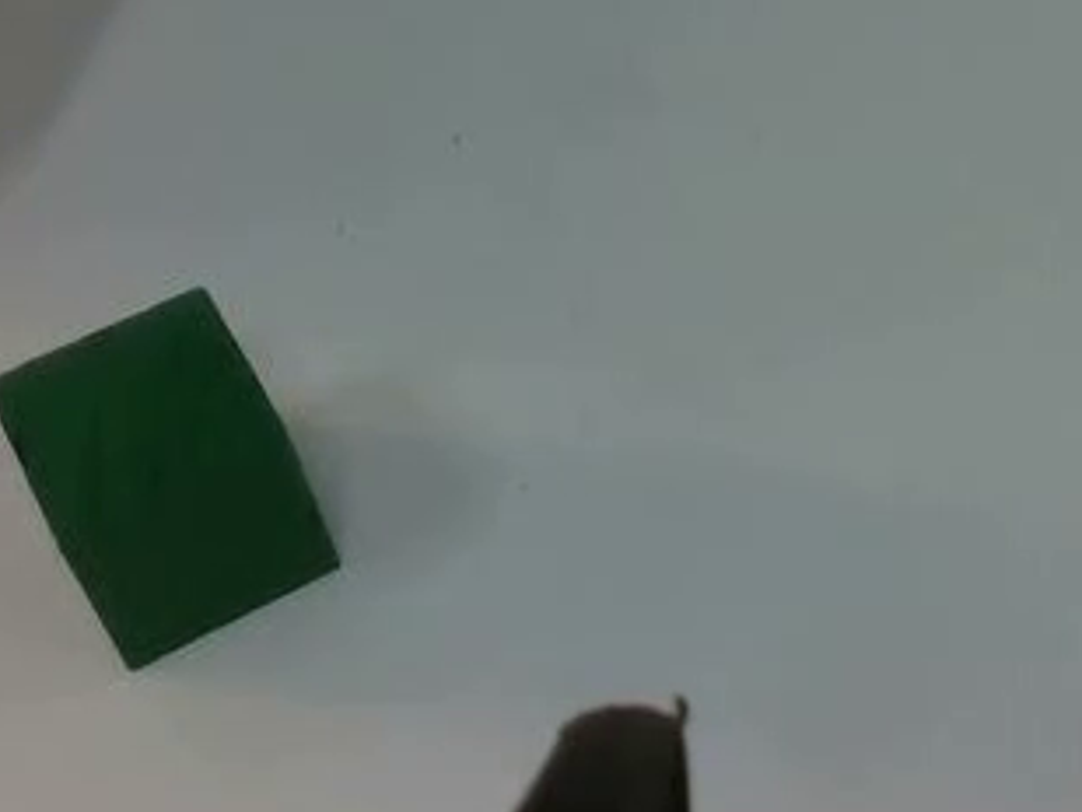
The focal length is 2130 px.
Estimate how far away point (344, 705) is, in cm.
44.8
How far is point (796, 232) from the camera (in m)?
0.526
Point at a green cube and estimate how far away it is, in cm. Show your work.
Position in the image: (145, 432)
Endpoints: (95, 337), (236, 618)
Apparent size = √((236 - 95)² + (618 - 337)²) = 314 px
Actual size ≈ 6.7 cm
Depth = focal length × actual size / apparent size = 2130 × 6.7 / 314 = 45.4 cm
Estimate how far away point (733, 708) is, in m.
0.442
